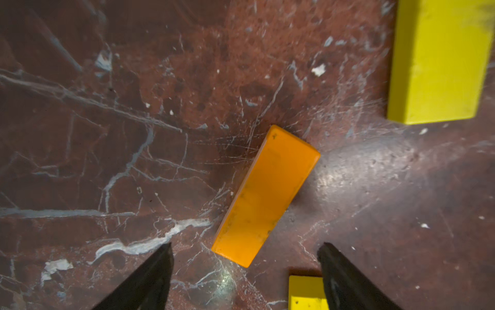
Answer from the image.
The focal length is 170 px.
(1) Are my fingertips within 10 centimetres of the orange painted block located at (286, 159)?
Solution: yes
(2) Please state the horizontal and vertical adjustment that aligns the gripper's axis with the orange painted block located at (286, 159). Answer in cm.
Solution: Go 2.1 centimetres to the right and 4.3 centimetres up.
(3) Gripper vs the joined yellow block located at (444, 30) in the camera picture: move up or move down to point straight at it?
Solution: Needs to go up.
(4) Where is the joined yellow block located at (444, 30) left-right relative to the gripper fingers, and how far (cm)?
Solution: Best guess: 8.0 centimetres to the right.
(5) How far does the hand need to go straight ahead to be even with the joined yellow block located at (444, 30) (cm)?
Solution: Around 2.1 centimetres to go.
